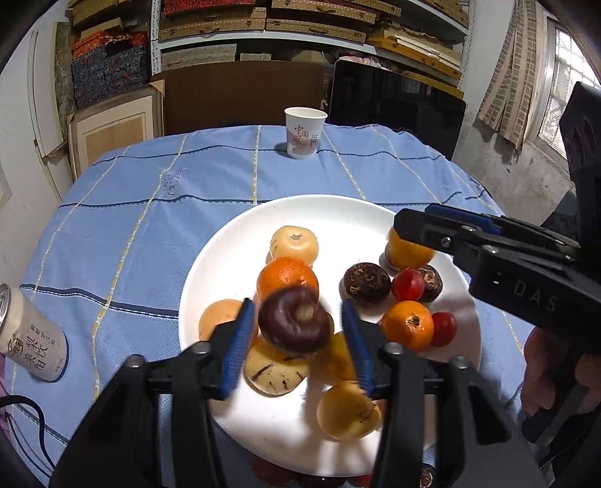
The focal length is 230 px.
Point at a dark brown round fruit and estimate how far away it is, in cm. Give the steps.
Pixel: (366, 283)
Opposite edges: (366, 262), (366, 305)
Span in the image = 305 - 262 = 43 px
Actual span ≈ 3.7 cm
Distance from the camera = focal length · actual span / span in the image = 230 · 3.7 / 43 = 19.8 cm
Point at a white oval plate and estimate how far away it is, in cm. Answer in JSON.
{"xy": [278, 427], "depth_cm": 11.6}
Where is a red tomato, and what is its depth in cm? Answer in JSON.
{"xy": [445, 326], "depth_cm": 15.4}
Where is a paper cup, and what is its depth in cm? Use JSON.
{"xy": [303, 122], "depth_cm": 33.2}
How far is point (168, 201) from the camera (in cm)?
27.5
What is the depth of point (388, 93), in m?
0.981
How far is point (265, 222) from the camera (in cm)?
22.4
